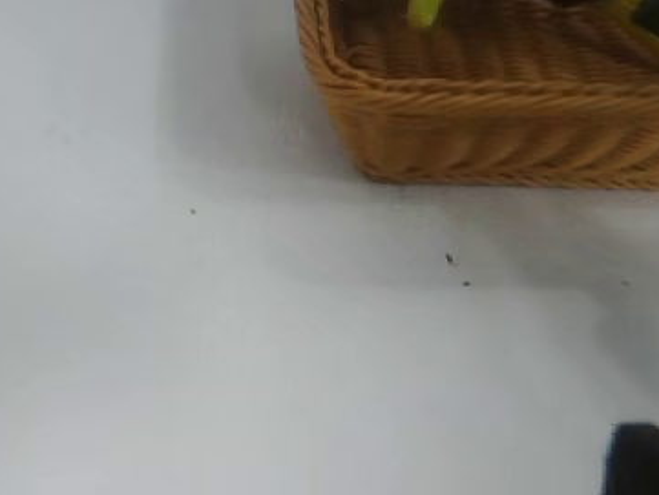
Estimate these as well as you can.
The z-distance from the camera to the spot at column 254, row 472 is 0.313 m.
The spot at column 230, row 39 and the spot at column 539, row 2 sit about 0.147 m from each other.
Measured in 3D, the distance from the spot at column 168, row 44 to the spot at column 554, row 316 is 0.215 m.
